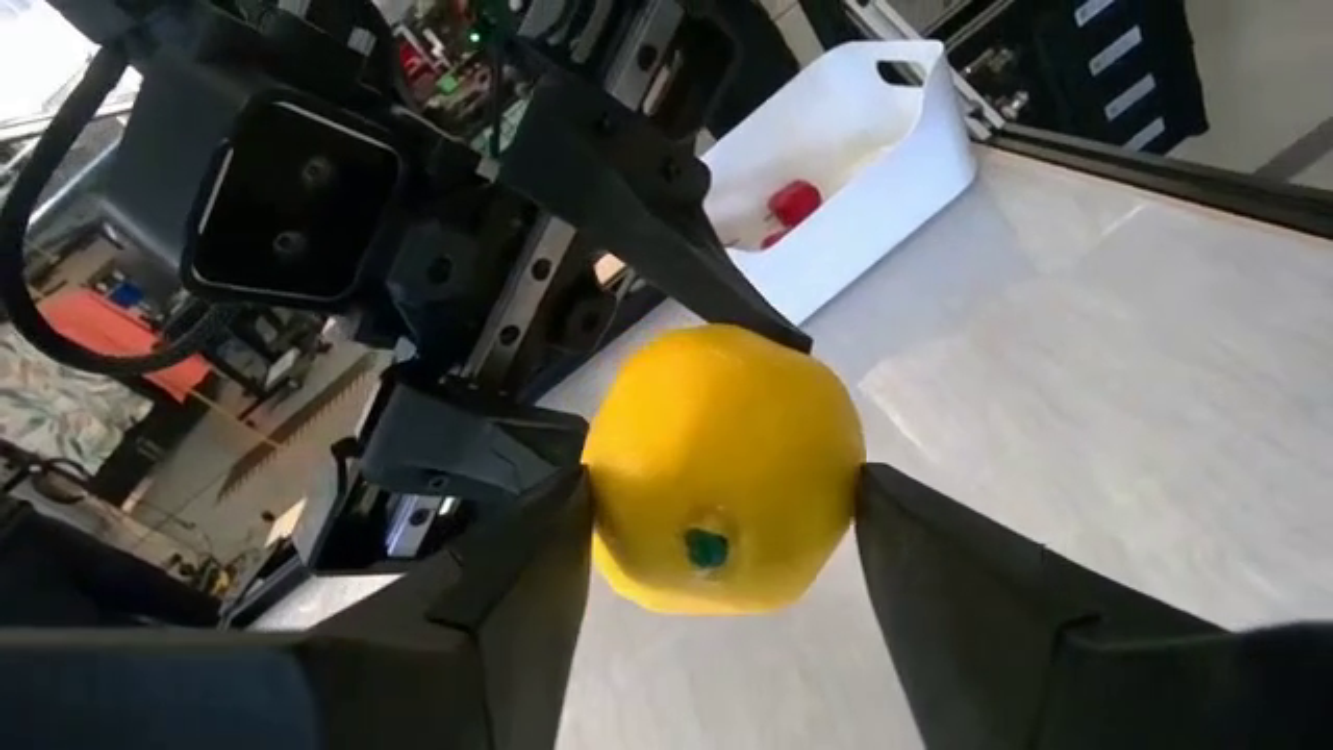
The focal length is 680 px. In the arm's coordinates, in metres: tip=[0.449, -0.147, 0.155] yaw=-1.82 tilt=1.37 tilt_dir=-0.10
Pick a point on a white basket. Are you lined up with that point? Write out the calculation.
White basket: at (854, 134)
Spot straight below the gripper: (733, 498)
Error right in the image ≈ 0.070 m
Error up in the image ≈ 0.422 m
Image right, in the arm's axes = (cos(yaw), sin(yaw)) = (cos(-1.82), sin(-1.82)) = (-0.247, -0.969)
Image up, in the arm's axes = (-sin(yaw), cos(yaw)) = (0.969, -0.247)
Move = error right × image right + error up × image up = 0.070 × (-0.247, -0.969) + 0.422 × (0.969, -0.247) = (0.392, -0.172) m
Target = tip + move = (0.449, -0.147) + (0.392, -0.172) = (0.841, -0.319) m
Distance to move = √(0.392² + (-0.172)²) = 0.428 m
Lined up (within 0.02 m)? 0.428 ≥ 0.02, so no
